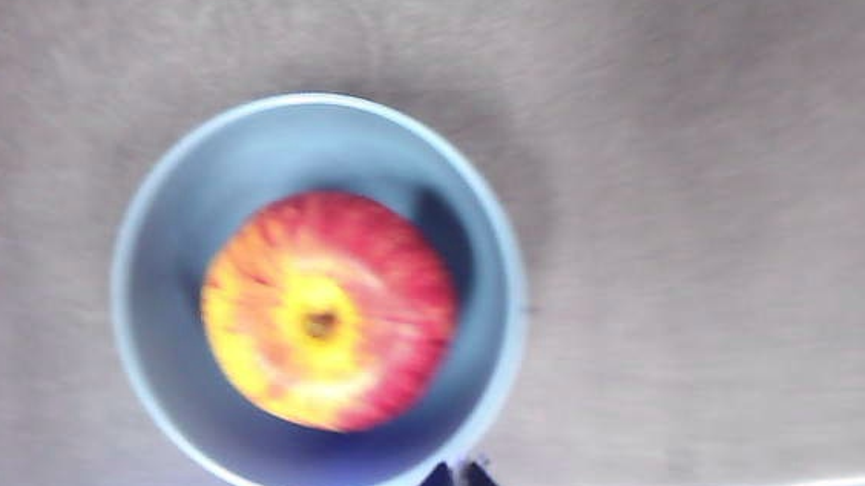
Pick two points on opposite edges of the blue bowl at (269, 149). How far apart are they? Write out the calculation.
True size ≈ 12.5 cm
Edges: (112, 300), (525, 300)
Size in the image = 525 - 112 = 413 px
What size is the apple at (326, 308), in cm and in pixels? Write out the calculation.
True size ≈ 7.2 cm
Edges: (218, 254), (437, 364)
Size in the image = √((437 - 218)² + (364 - 254)²) = 245 px
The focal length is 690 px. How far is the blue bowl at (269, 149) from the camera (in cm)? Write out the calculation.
Depth = focal length × true size / size in the image = 690 × 12.5 / 413 = 20.9 cm
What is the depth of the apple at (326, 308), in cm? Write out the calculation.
Depth = focal length × true size / size in the image = 690 × 7.2 / 245 = 20.3 cm
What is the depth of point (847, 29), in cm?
25.7
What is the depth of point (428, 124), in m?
0.262
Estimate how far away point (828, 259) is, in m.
0.259
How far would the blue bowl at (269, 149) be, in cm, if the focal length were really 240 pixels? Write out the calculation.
Depth = focal length × true size / size in the image = 240 × 12.5 / 413 = 7.3 cm
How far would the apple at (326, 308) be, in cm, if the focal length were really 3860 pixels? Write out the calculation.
Depth = focal length × true size / size in the image = 3860 × 7.2 / 245 = 113.4 cm
